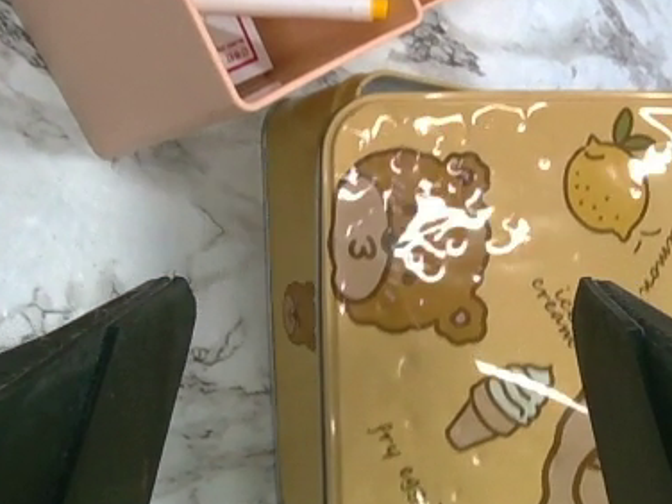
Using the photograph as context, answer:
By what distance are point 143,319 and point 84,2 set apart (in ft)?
0.382

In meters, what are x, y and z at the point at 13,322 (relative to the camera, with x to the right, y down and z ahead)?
(-0.099, 0.021, 0.229)

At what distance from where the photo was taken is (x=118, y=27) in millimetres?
197

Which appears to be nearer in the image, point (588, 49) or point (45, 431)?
point (45, 431)

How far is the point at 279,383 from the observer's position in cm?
28.5

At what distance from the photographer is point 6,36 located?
0.756 ft

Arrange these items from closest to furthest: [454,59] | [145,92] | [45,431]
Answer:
[45,431], [145,92], [454,59]

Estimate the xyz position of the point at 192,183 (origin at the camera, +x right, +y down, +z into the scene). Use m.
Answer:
(-0.054, -0.026, 0.270)

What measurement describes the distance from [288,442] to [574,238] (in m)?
0.141

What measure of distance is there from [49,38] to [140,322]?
0.140 m

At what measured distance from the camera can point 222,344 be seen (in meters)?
0.275

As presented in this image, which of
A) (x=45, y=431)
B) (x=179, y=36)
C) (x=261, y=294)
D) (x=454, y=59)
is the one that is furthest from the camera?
(x=454, y=59)

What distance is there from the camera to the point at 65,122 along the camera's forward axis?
0.242 metres

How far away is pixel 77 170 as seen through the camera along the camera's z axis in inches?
9.59

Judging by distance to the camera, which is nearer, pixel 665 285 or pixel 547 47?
pixel 665 285

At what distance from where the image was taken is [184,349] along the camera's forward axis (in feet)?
0.501

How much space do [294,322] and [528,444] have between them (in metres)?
0.104

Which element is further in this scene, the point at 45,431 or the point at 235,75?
the point at 235,75

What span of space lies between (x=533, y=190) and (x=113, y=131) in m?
0.134

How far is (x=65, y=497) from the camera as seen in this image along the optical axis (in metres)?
0.102

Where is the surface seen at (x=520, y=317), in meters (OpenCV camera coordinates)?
(0.056, 0.020, 0.207)

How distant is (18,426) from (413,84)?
0.221 m

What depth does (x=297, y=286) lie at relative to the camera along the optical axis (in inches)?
10.77
